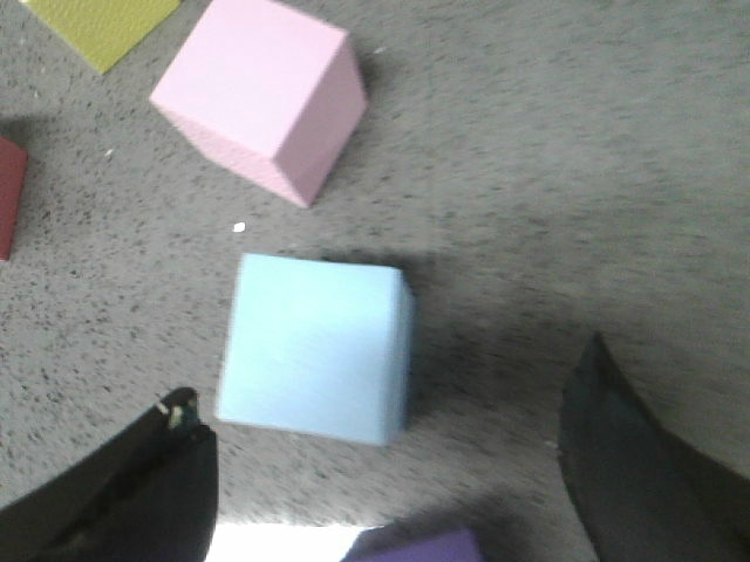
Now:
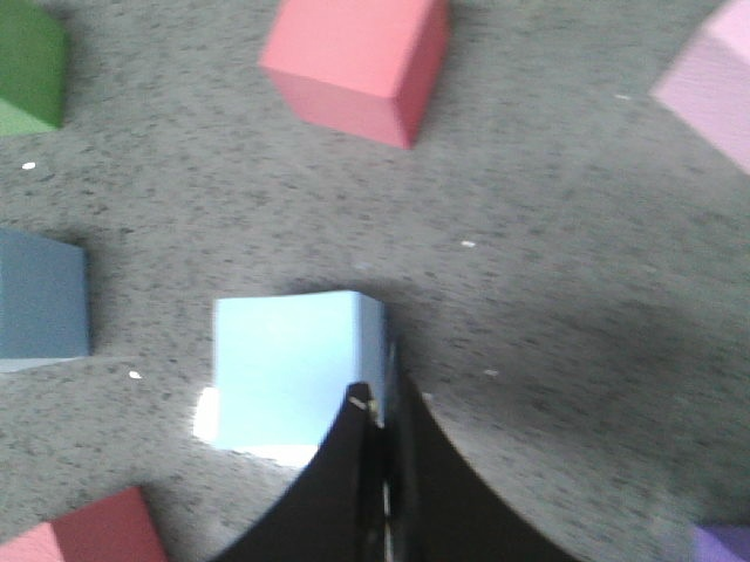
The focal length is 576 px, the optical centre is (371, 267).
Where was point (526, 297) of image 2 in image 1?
[135, 373]
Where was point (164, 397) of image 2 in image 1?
out of view
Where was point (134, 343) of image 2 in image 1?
out of view
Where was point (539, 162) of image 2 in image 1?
[130, 241]
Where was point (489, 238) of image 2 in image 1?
[94, 324]
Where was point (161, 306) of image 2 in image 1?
out of view
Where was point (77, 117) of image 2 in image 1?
out of view
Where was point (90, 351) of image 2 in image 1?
out of view
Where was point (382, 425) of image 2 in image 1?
on the gripper
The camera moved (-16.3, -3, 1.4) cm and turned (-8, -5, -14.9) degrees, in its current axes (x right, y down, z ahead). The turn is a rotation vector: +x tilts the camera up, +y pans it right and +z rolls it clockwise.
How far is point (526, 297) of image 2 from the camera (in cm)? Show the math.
In image 1: (135, 373)
Lens distortion: small
Without the rotation = (135, 373) rotated by (8, 5, 14.9) degrees = (185, 235)
Shift in x = 185 - 526 = -341 px
Pixels from centre = 185 - 371 = -186 px
Depth = (focal length * move right - pixels from centre * move ahead) / shift = (576 * (-16.3) - (-186) * 1.4) / (-341) = (-9388.8 - (-260.4)) / (-341) = -9128.4 / (-341) = 26.8 cm
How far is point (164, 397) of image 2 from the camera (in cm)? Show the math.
In image 1: out of view, so can't triangulate
Depth by eye ≈ 29.3 cm
